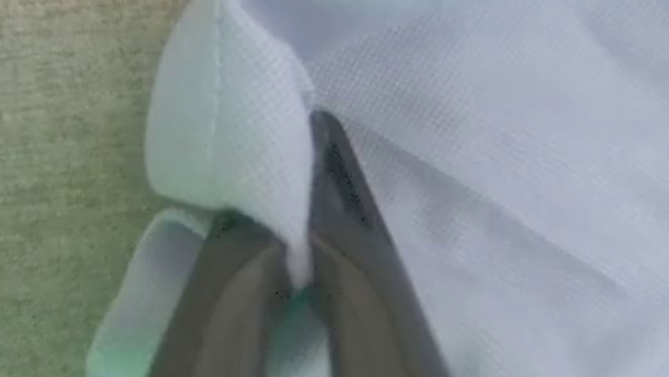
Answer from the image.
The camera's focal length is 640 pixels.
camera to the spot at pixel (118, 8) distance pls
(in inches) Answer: around 3 inches
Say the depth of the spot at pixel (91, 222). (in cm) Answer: around 9 centimeters
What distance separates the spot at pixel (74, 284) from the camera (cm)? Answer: around 10 centimeters
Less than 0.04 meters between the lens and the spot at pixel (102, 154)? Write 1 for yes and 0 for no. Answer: 0
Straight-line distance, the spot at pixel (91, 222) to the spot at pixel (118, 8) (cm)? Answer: around 3 centimeters
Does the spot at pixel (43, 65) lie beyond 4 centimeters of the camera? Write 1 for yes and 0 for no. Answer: 1
